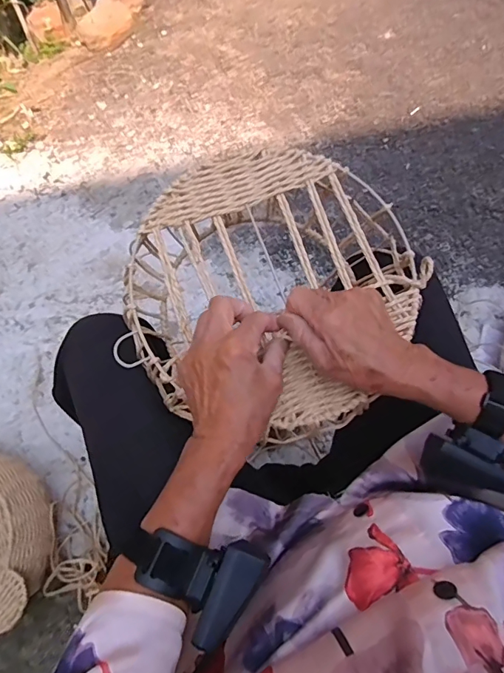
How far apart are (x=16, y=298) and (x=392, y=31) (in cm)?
167.7

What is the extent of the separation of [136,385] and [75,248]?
804 mm

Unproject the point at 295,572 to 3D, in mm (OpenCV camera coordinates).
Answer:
(32, 173, 315)

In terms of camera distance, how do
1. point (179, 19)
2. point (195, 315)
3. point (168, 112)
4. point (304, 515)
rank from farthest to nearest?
1. point (179, 19)
2. point (168, 112)
3. point (195, 315)
4. point (304, 515)

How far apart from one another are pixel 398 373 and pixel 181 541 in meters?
0.209

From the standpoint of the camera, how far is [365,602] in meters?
0.268

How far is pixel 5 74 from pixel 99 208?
0.686 metres

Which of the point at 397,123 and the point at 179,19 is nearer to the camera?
the point at 397,123

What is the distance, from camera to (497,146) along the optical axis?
138.1 centimetres

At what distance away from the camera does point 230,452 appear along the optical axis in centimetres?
32.0

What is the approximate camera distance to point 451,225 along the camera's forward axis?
1.210m

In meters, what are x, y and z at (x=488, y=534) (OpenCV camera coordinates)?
(0.166, 0.138, 0.300)

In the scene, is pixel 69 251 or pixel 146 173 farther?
pixel 146 173

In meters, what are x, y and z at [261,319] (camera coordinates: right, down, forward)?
(0.008, -0.015, 0.363)

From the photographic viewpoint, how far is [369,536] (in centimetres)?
29.7

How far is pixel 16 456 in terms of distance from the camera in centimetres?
84.4

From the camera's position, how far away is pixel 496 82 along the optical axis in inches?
61.67

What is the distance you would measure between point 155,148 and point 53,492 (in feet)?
3.267

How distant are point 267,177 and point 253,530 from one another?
34.3 cm

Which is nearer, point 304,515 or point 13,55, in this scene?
point 304,515

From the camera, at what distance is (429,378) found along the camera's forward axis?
0.351m

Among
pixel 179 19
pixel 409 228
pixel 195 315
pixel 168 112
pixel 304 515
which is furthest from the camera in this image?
pixel 179 19

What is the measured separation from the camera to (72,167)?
1.240 m
